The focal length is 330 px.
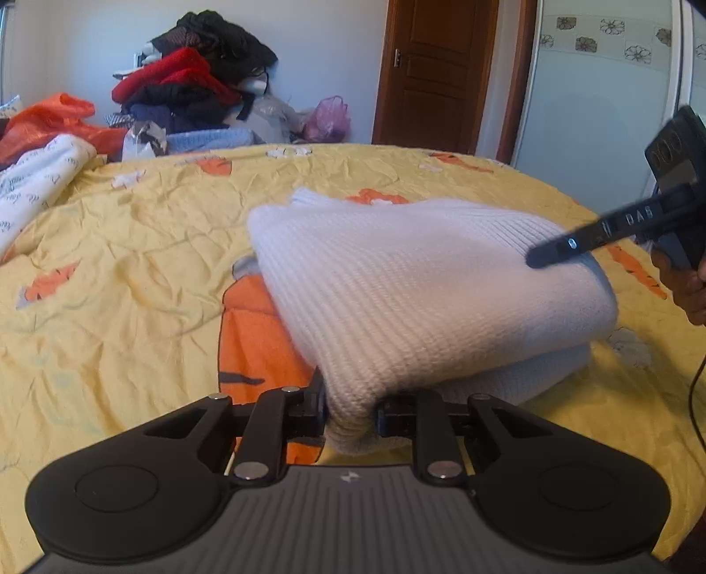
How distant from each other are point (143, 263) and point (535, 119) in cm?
158.3

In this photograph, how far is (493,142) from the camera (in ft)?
7.49

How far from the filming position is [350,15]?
66.83 inches

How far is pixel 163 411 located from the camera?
167 mm

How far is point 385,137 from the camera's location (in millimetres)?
2288

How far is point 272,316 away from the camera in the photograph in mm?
244

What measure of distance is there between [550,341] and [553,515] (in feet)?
0.41

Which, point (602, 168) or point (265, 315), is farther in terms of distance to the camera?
point (602, 168)

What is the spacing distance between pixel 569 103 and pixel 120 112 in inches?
83.53

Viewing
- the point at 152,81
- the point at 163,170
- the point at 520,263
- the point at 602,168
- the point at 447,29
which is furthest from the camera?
the point at 447,29

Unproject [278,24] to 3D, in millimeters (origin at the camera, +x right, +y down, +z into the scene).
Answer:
(-473, -1834, 1652)

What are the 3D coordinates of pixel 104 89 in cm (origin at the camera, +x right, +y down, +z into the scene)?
(-174.4, -146.8, 153.2)

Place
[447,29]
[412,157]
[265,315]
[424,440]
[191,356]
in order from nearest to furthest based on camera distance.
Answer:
[424,440]
[191,356]
[265,315]
[412,157]
[447,29]

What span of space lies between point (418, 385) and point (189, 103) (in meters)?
1.69

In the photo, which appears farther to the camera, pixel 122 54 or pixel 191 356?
pixel 122 54

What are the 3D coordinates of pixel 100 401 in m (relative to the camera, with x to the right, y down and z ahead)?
(-0.156, 0.068, 0.158)

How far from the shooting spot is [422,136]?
233.7cm

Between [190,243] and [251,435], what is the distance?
296mm

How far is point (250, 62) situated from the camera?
156.9cm

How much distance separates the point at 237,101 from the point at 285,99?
1.817 feet

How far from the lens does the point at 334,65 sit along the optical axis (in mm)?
1922

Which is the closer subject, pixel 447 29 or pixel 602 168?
pixel 602 168

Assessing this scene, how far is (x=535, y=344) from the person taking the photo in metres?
0.14
